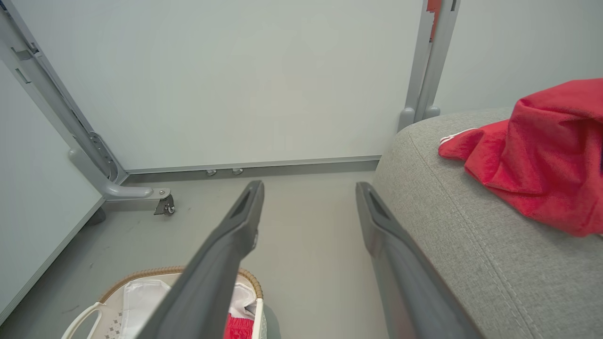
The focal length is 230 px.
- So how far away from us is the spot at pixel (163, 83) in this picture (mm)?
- Close to 615 mm.
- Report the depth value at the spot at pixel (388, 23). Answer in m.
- 0.519 m from the camera.
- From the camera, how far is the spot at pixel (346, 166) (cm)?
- I'd estimate 83.4 cm.
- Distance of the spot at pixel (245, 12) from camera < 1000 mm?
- yes
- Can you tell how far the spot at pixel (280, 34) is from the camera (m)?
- That's 0.538 m.
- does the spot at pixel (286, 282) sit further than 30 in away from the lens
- no
